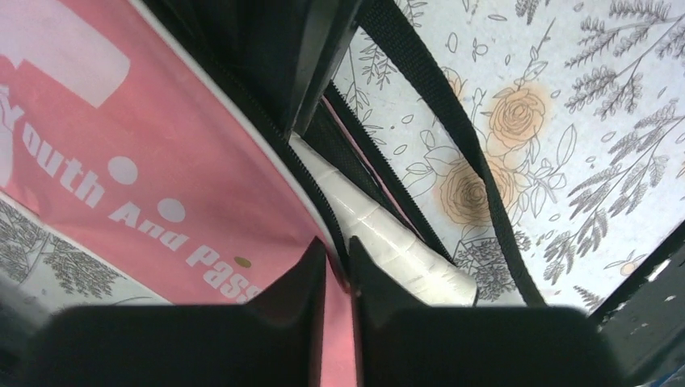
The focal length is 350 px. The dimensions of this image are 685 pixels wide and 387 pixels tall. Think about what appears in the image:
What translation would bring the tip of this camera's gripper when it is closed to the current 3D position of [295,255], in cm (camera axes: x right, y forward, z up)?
(-1.9, 0.1, -0.7)

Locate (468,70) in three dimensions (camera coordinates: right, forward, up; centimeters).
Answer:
(5.9, 16.4, 6.0)

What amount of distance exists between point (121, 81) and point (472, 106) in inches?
5.95

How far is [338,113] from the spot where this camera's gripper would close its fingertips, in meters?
0.063

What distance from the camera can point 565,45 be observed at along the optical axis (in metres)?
0.160

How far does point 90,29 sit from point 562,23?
0.193m

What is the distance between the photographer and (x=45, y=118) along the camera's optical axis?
13.7 centimetres

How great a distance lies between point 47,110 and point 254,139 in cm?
8.8

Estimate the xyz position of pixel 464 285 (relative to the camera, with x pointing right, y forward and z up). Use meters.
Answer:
(0.055, 0.159, -0.040)

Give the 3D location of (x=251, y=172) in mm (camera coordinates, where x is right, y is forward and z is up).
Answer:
(-36, 136, 10)

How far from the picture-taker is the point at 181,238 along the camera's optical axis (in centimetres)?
15.5

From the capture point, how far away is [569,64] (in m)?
0.162

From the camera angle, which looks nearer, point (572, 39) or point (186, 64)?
point (186, 64)

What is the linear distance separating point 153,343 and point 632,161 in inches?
8.79

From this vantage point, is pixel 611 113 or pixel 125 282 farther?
pixel 125 282

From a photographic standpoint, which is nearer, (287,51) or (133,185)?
(287,51)

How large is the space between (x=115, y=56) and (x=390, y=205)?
0.134 m

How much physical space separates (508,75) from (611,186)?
84mm

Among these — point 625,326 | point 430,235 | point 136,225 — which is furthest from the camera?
point 625,326

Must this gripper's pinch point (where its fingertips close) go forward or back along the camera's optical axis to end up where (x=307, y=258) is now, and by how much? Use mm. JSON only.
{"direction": "back", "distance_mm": 36}

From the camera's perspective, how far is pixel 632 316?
0.207 metres

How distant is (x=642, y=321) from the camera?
20.9 centimetres

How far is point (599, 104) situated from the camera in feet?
0.552

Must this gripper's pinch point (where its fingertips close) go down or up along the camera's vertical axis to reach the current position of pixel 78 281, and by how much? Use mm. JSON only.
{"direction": "down", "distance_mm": 31}

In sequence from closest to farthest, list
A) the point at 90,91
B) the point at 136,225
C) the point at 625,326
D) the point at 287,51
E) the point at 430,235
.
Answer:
the point at 287,51, the point at 90,91, the point at 136,225, the point at 430,235, the point at 625,326

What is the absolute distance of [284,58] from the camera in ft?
0.330

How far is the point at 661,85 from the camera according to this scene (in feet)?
0.542
